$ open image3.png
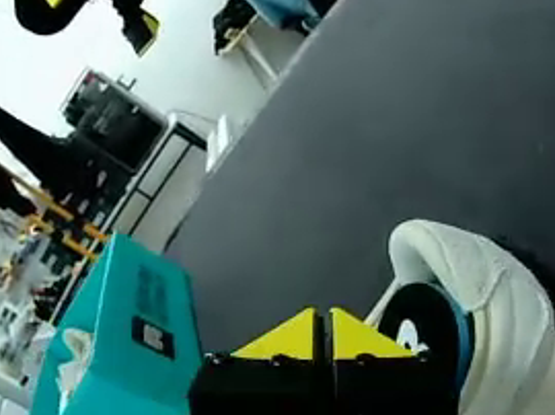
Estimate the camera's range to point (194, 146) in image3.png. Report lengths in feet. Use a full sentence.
The camera's distance to point (194, 146) in image3.png comes out to 10.0 feet.
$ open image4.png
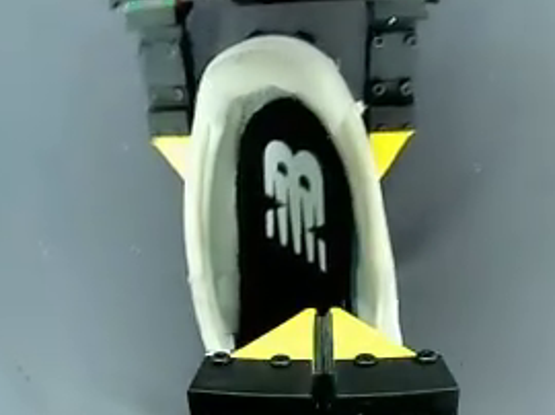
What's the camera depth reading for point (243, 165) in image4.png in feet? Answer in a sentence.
From where the picture was taken, point (243, 165) in image4.png is about 0.7 feet away.
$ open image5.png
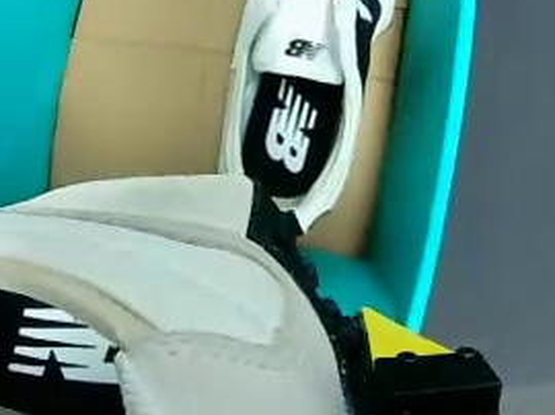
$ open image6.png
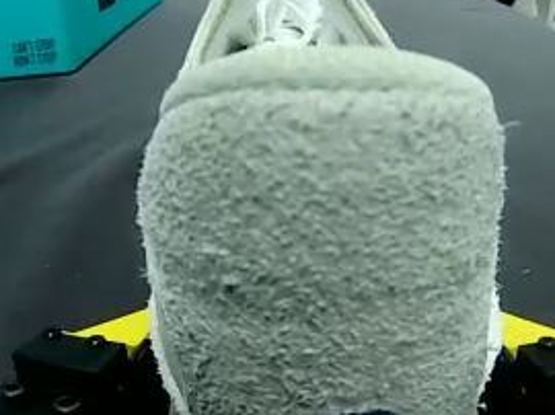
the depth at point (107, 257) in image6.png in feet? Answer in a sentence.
Point (107, 257) in image6.png has a depth from the camera of 0.6 feet.
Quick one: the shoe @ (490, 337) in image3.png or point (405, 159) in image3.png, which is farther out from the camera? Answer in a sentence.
Measured from the camera, the farther of point (405, 159) in image3.png and the shoe @ (490, 337) in image3.png is point (405, 159) in image3.png.
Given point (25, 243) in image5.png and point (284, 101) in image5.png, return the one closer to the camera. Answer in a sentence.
Comparing point (25, 243) in image5.png and point (284, 101) in image5.png, the smaller distance from the camera belongs to point (25, 243) in image5.png.
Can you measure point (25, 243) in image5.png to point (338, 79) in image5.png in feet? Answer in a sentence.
The vector from point (25, 243) in image5.png to point (338, 79) in image5.png has a length of 0.7 feet.
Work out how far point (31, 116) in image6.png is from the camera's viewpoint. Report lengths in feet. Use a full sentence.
The camera's distance to point (31, 116) in image6.png comes out to 1.0 feet.
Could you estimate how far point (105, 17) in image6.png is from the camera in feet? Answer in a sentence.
The z-distance from the camera to point (105, 17) in image6.png is 1.4 feet.
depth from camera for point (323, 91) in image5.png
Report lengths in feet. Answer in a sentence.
The picture puts point (323, 91) in image5.png at a depth of 0.9 feet.
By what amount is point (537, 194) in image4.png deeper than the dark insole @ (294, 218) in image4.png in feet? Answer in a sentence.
Relative to the camera, point (537, 194) in image4.png is deeper than the dark insole @ (294, 218) in image4.png by 0.1 feet.
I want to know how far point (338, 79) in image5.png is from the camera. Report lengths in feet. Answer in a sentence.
The camera is separated from point (338, 79) in image5.png by 0.8 feet.
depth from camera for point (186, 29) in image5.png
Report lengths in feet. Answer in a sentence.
Point (186, 29) in image5.png lies at roughly 1.1 feet from the camera.
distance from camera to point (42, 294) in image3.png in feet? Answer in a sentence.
From the lens, point (42, 294) in image3.png is about 9.2 feet away.
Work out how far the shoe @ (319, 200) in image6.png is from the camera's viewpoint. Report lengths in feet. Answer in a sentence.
From the lens, the shoe @ (319, 200) in image6.png is about 0.2 feet away.
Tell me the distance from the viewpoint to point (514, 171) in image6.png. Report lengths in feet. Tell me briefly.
The depth at point (514, 171) in image6.png is 0.8 feet.
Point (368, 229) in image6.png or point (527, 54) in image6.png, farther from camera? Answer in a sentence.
Looking at point (368, 229) in image6.png and point (527, 54) in image6.png, the one further back is point (527, 54) in image6.png.
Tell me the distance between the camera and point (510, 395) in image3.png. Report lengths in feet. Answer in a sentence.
From the look of it, point (510, 395) in image3.png is 0.4 feet from the camera.
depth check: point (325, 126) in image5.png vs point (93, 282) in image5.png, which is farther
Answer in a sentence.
Seen from the camera, of point (325, 126) in image5.png and point (93, 282) in image5.png the further one is point (325, 126) in image5.png.
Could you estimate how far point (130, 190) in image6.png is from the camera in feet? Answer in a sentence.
The z-distance from the camera to point (130, 190) in image6.png is 0.7 feet.
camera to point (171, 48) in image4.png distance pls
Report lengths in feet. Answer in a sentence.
The camera sees point (171, 48) in image4.png at a depth of 0.6 feet.
